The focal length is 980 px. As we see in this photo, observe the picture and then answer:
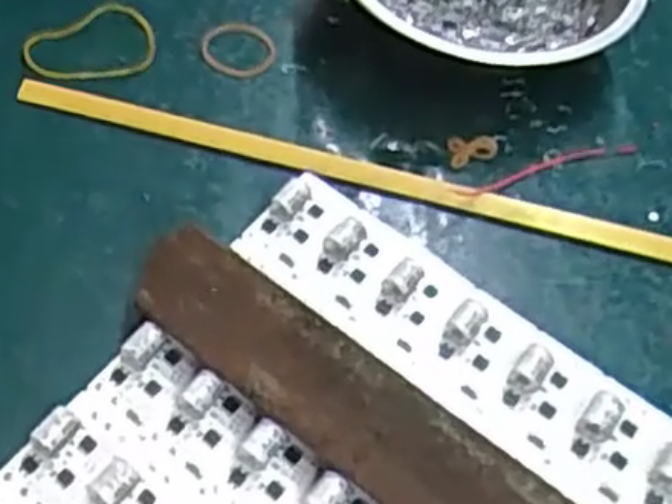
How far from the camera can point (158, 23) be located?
0.42 meters

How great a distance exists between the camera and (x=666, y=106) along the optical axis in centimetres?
42.0

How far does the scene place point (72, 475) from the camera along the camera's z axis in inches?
11.92

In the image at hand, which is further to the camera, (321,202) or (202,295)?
(321,202)

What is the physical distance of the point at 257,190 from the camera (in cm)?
37.0

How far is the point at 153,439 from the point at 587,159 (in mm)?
203

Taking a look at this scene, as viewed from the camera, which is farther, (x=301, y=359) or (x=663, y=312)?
(x=663, y=312)

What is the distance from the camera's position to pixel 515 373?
0.34 metres

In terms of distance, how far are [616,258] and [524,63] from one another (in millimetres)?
80

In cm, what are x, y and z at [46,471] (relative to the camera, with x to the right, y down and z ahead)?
(-9.0, 6.8, 30.2)

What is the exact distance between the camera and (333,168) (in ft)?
1.25

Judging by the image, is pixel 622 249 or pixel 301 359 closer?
pixel 301 359

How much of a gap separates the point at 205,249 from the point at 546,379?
0.12m

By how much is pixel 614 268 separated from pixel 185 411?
0.549 ft

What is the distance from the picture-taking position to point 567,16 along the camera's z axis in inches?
16.96

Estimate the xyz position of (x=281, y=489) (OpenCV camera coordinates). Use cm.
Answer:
(-1.8, 7.3, 31.1)

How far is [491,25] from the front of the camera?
429 mm

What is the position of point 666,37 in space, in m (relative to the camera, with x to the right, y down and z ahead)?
(0.143, -0.095, 0.442)

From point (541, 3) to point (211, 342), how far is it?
0.22m

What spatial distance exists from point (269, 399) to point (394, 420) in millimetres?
39

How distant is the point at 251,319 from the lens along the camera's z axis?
31.6cm

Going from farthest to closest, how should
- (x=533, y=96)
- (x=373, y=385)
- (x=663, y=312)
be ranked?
(x=533, y=96), (x=663, y=312), (x=373, y=385)

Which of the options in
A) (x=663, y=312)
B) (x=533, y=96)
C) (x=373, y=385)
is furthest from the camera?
(x=533, y=96)
